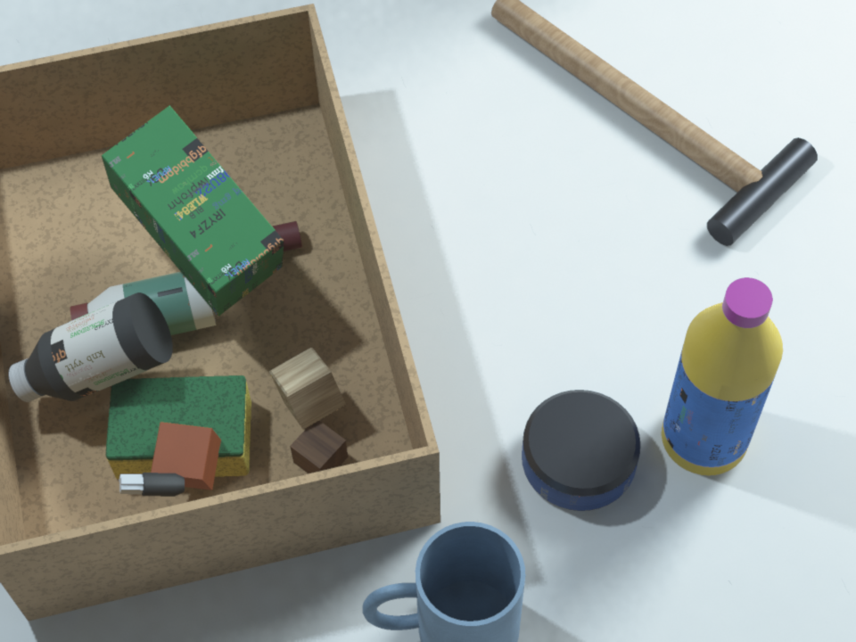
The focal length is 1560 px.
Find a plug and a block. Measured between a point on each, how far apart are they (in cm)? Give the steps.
Plug: pixel (152, 484), depth ~ 105.4 cm
Block: pixel (187, 453), depth ~ 107.6 cm
Offset across the image ~ 2.8 cm
Depth offset = 107.6 - 105.4 = 2.2 cm
Straight-line distance = sqrt(offset across the image**2 + depth offset**2) = sqrt(2.8**2 + 2.2**2) = 3.6 cm
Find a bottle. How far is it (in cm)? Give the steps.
Location: (94, 351)
Edge pixels: (13, 386), (165, 321)
Apparent size = sqrt((165 - 13)**2 + (386 - 321)**2) = 165 px
Physical size ~ 12.0 cm
Distance from the camera = focal length * physical size / apparent size = 1560 * 12.0 / 165 = 113.5 cm
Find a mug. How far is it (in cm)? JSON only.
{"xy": [459, 588], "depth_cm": 109.8}
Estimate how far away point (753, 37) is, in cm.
134.9
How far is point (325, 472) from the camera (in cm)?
101.8
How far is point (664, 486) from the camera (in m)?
1.14
